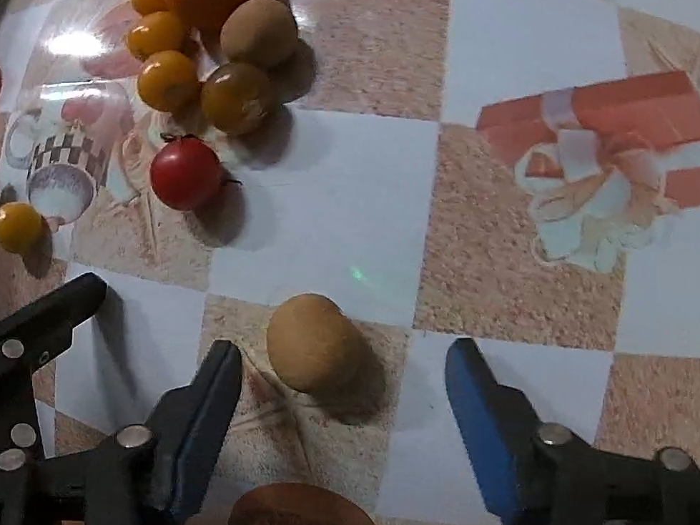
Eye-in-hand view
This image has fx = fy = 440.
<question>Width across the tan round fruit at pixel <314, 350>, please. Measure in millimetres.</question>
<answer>About 23 mm across.</answer>
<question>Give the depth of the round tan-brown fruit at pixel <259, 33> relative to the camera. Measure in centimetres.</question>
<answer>Close to 12.5 cm.</answer>
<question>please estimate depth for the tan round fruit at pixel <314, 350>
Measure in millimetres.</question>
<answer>106 mm.</answer>
